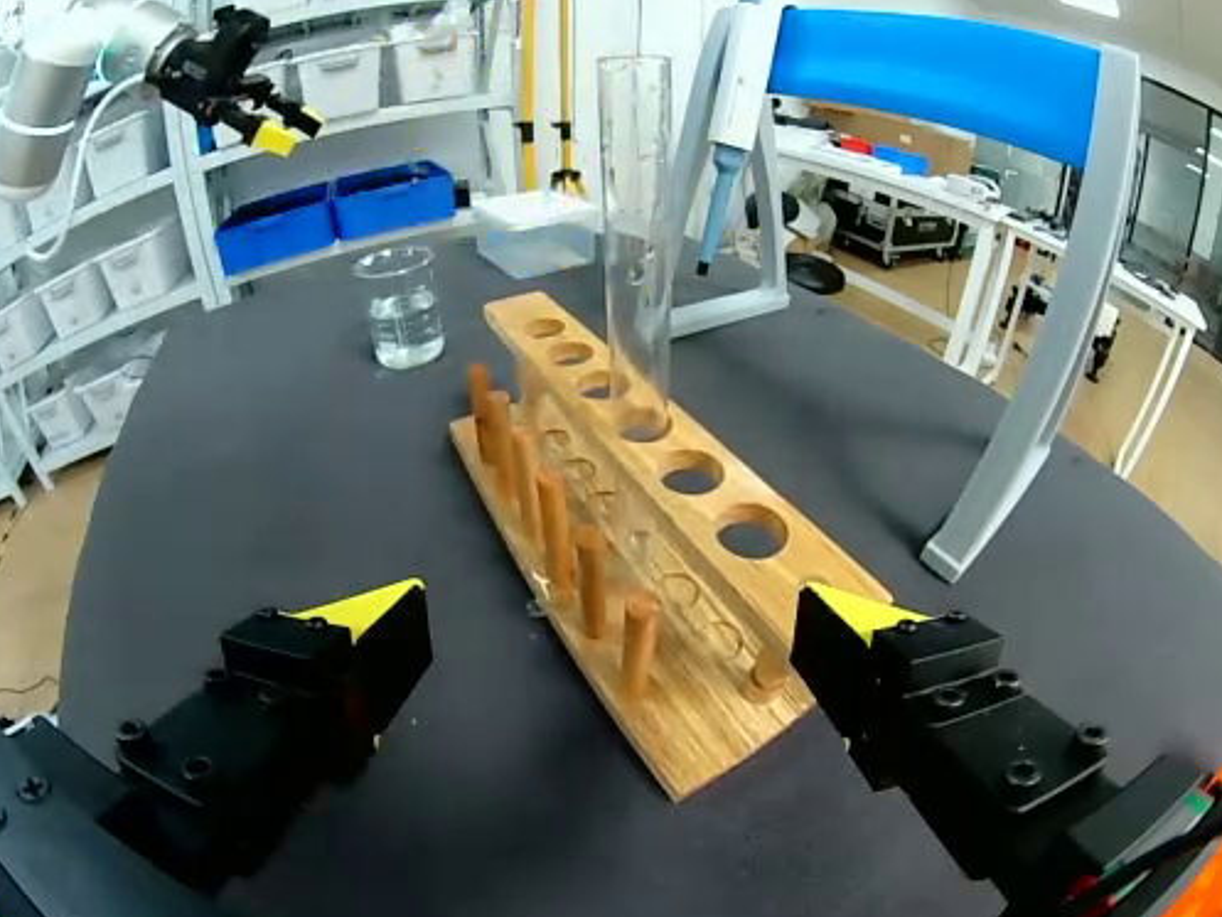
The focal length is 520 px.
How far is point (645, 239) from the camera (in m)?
0.14
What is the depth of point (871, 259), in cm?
297.7
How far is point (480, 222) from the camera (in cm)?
56.8
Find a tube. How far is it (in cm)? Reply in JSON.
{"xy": [635, 84], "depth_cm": 11.5}
